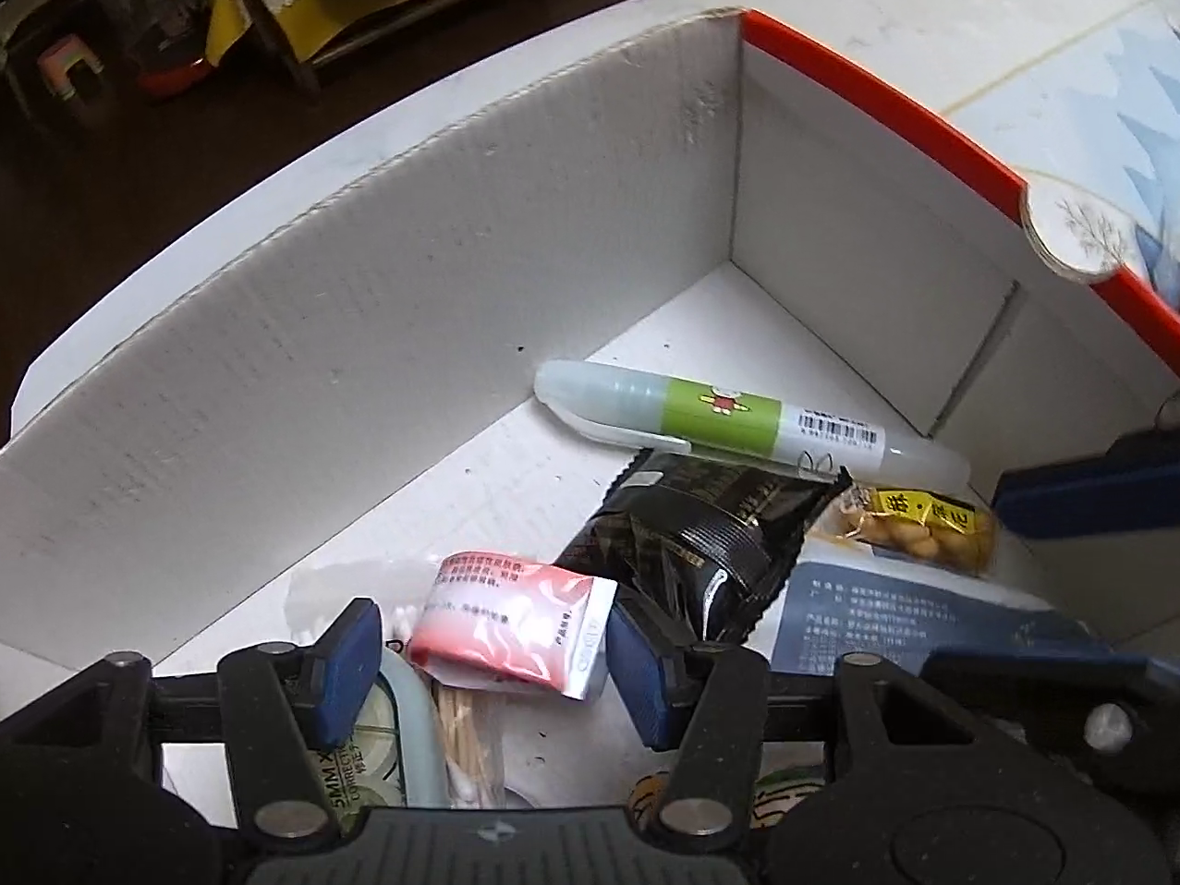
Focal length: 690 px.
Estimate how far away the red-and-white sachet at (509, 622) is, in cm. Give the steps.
True span ~ 3.3 cm
Edges: (496, 690), (523, 557)
Span in the image = sqrt((523 - 496)**2 + (690 - 557)**2) = 136 px
Distance from the camera = focal length * true span / span in the image = 690 * 3.3 / 136 = 16.7 cm
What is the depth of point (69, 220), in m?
1.664
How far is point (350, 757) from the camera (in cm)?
14.2
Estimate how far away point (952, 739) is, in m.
0.068
